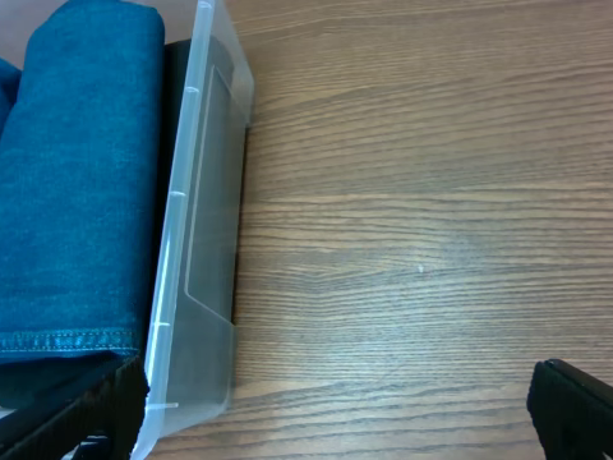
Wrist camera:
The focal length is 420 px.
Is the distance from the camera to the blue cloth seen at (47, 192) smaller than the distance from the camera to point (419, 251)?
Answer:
yes
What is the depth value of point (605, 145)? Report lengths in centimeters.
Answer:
33.9
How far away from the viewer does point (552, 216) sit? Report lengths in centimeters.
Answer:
33.0
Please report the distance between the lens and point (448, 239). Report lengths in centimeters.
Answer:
34.6
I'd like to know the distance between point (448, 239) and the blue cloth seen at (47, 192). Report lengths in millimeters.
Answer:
301
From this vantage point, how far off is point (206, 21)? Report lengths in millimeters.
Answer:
318
